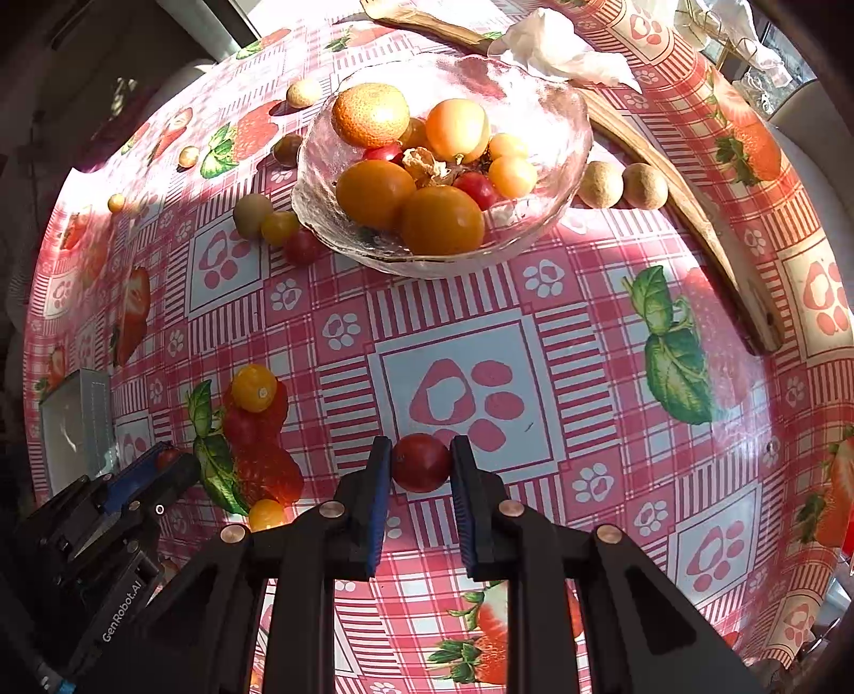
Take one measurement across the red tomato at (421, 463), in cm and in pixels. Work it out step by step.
True span ≈ 2.2 cm
Edge pixels: (421, 433), (421, 492)
Span in the image = 492 - 433 = 59 px
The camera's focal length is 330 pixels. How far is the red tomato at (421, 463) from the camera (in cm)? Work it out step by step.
Distance from the camera = focal length · true span / span in the image = 330 · 2.2 / 59 = 12.3 cm
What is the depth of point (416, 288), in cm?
15.3
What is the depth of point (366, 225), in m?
0.14
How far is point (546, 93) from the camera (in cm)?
11.4
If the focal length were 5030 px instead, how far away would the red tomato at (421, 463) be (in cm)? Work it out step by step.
Distance from the camera = focal length · true span / span in the image = 5030 · 2.2 / 59 = 187.6 cm
